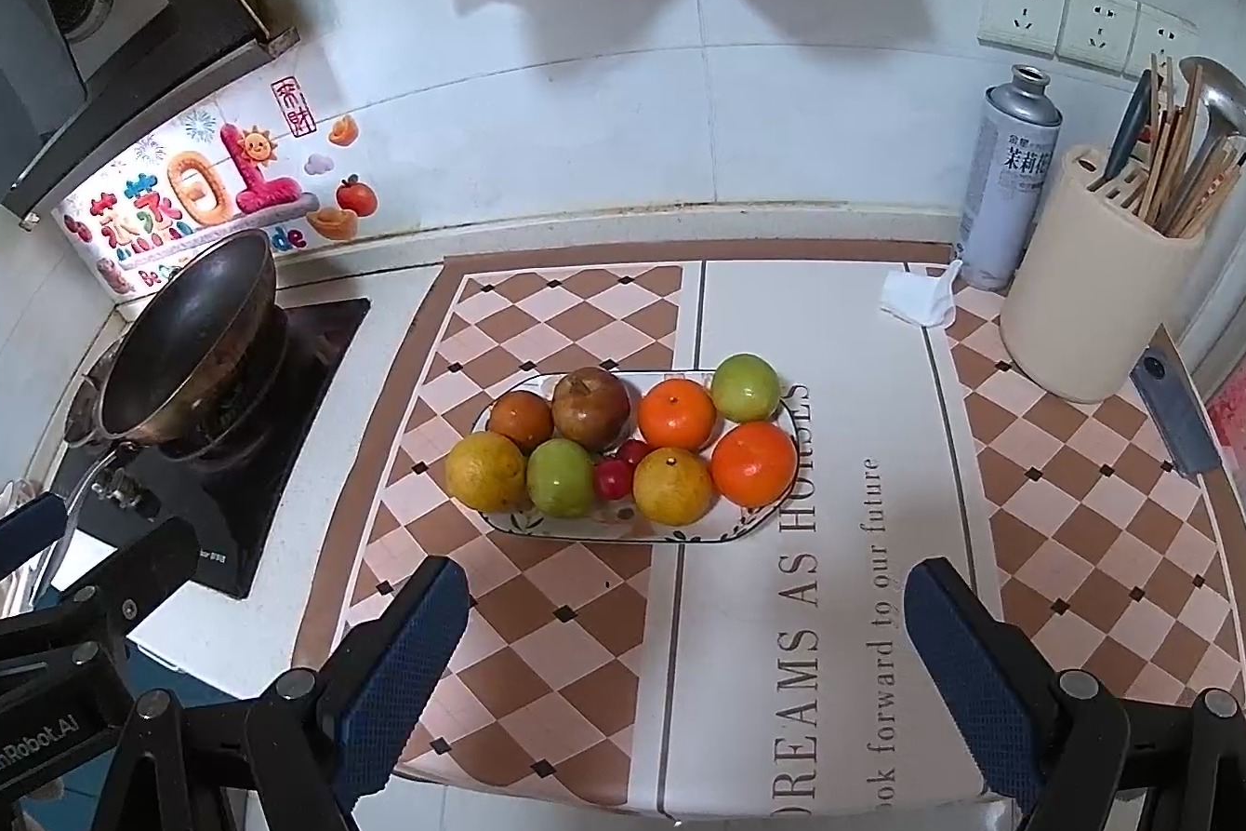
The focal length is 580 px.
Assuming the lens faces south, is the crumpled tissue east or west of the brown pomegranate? west
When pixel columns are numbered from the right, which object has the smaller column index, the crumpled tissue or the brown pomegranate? the crumpled tissue
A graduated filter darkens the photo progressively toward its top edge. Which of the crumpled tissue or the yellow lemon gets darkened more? the crumpled tissue
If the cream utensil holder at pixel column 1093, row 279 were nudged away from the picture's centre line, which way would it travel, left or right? right
